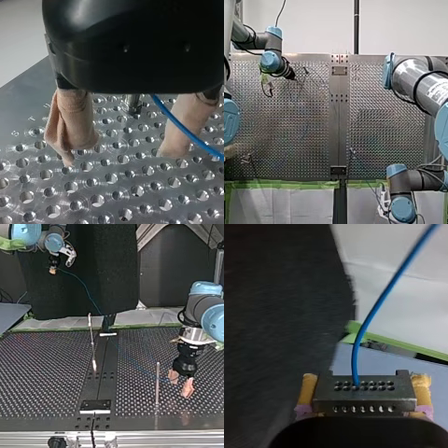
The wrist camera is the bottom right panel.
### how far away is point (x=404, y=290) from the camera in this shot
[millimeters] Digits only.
577

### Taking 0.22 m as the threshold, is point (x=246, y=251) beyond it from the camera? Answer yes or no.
Yes

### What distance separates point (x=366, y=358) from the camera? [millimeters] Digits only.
756

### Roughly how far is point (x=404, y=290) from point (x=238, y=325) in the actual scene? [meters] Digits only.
0.326

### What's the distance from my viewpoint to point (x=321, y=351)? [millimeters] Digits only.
597

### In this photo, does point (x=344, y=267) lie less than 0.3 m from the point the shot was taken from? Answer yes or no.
No

